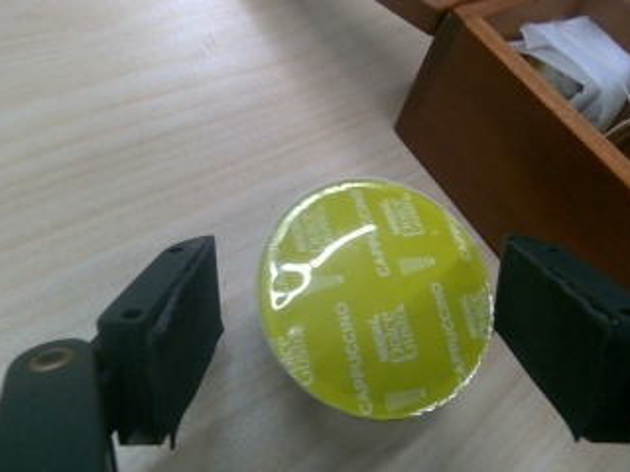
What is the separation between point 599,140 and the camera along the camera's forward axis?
10.1cm

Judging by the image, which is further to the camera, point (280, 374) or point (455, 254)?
point (280, 374)

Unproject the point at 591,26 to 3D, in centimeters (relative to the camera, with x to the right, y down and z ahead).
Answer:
(9.2, -7.0, 14.1)

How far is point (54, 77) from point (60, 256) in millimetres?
69

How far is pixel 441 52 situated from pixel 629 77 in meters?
0.060

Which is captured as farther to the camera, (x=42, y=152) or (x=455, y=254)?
(x=42, y=152)

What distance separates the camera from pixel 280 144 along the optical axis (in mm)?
151

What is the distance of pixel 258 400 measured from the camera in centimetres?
11.2

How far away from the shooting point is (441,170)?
0.486 feet

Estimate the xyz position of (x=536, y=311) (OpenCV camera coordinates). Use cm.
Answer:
(4.2, 1.4, 8.1)

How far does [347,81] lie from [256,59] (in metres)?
0.037

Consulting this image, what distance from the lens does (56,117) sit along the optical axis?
0.141 meters

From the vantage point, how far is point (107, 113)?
144 mm

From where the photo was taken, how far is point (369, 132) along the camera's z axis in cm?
16.0

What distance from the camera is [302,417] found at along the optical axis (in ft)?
0.365

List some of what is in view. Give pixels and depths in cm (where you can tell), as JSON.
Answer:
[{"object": "yellow capsule", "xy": [377, 297]}, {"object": "bench", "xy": [77, 126], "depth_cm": 14.0}]

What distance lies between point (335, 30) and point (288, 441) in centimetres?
16.0

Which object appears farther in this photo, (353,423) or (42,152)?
(42,152)
